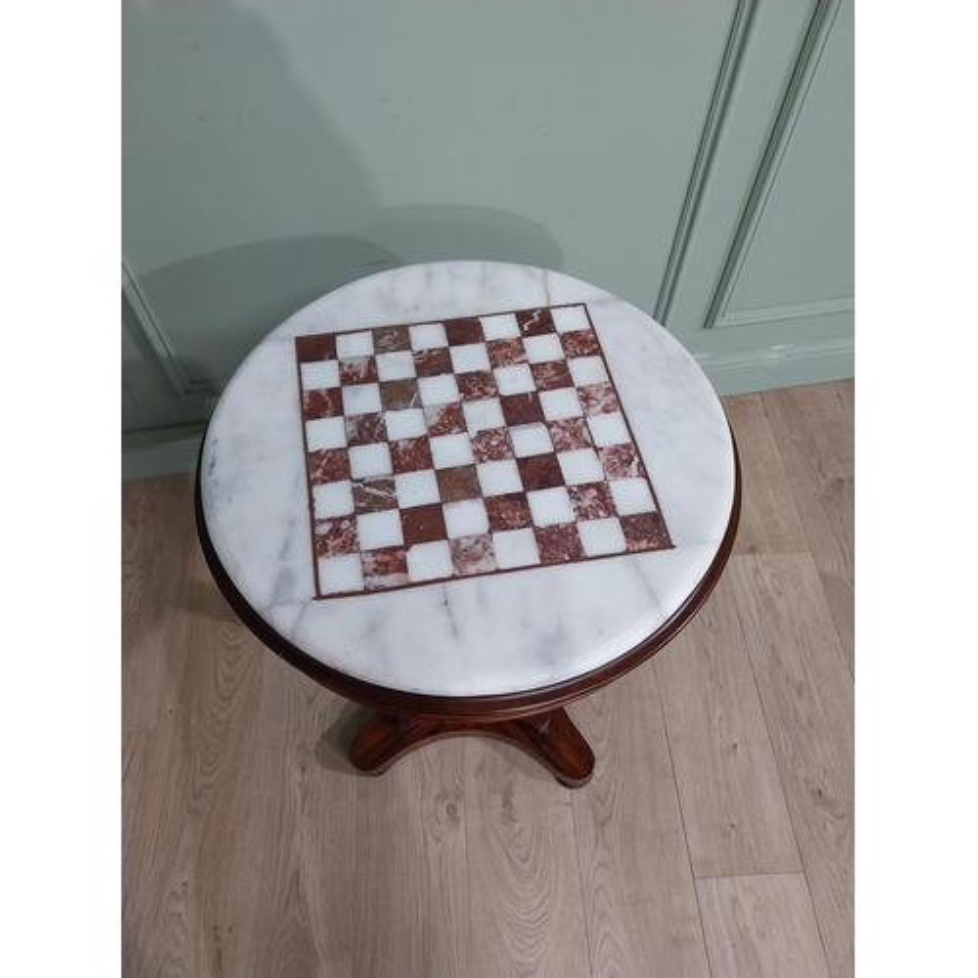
### How much is the width of the games table? (Unit: metres)
Around 0.62 m.

### Judging by the image, how wide do you think the chessboard inlay is? (Unit: metres)
Around 0.38 m.

### Give an estimate of the distance between the games table at pixel (466, 501) and the chessboard inlay at pixel (468, 452). (Unit: metres)
Around 0.07 m.

### For this image, determine the depth of the chessboard inlay. (Unit: metres)
Around 1.53 m.

